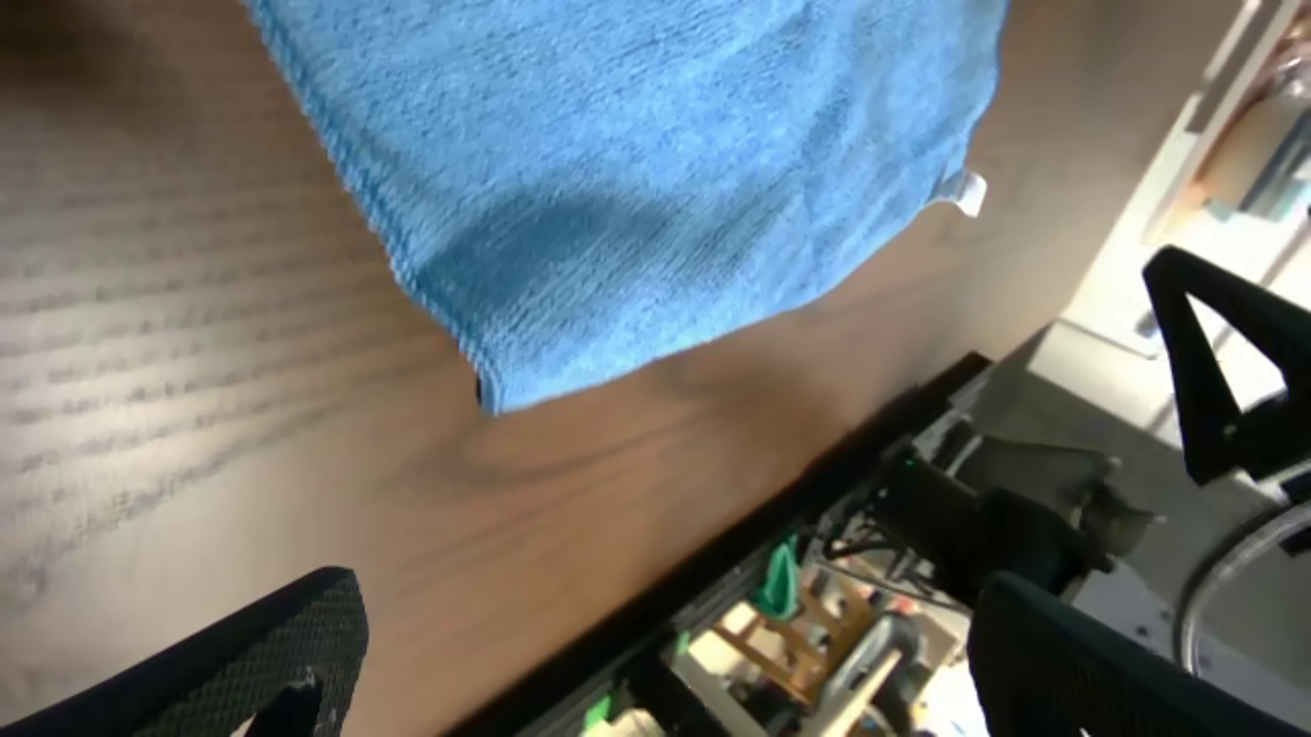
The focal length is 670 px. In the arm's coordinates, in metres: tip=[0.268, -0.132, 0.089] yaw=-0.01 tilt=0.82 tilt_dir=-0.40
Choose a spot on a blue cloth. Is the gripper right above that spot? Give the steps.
Blue cloth: pixel (629, 166)
Spot straight below the gripper: (333, 297)
Offset right in the picture ≈ 0.086 m
Offset up in the picture ≈ 0.005 m
Picture right, in the arm's axes = (cos(yaw), sin(yaw)) = (cos(-0.01), sin(-0.01)) = (1.000, -0.010)
Picture up, in the arm's axes = (-sin(yaw), cos(yaw)) = (0.010, 1.000)
Move = offset right × picture right + offset up × picture up = 0.086 × (1.000, -0.010) + 0.005 × (0.010, 1.000) = (0.086, 0.004) m
Target = tip + move = (0.268, -0.132) + (0.086, 0.004) = (0.354, -0.128) m
Length of the move = √(0.086² + 0.004²) = 0.086 m
Lined up (within 0.02 m)? 0.086 ≥ 0.02, so no
